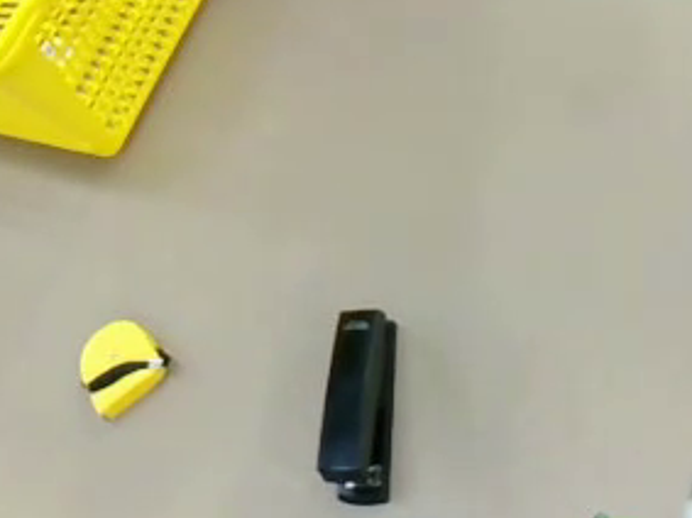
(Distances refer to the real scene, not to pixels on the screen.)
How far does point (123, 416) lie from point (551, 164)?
1.148 feet

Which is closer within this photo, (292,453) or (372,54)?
(292,453)

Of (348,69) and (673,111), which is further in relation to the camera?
(348,69)

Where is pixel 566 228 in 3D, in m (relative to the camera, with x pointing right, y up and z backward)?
(0.145, 0.020, -0.572)

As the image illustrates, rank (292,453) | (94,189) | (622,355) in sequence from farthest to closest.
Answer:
(94,189), (292,453), (622,355)

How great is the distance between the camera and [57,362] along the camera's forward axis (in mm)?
656

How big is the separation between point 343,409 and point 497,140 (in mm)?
223

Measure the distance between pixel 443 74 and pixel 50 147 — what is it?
0.352 metres

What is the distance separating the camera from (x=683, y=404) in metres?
0.502

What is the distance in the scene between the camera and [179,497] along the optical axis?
580 millimetres

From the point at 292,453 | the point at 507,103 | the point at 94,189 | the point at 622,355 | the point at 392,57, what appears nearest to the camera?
the point at 622,355

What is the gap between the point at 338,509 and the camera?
21.37 inches

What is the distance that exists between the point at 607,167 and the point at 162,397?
13.67 inches

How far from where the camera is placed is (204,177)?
0.682 meters

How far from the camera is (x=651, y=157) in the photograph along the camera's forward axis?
1.879ft

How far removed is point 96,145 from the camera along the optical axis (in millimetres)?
690

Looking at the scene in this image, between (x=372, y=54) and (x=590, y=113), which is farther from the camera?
(x=372, y=54)

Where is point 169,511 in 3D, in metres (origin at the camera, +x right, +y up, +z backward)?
(-0.119, -0.171, -0.576)

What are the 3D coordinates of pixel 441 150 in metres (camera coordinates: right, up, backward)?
(0.068, 0.077, -0.626)

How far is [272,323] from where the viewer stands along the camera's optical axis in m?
0.611

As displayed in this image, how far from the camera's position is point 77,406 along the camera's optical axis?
63.5cm

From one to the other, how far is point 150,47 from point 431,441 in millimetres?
393

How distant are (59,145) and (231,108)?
0.152 meters
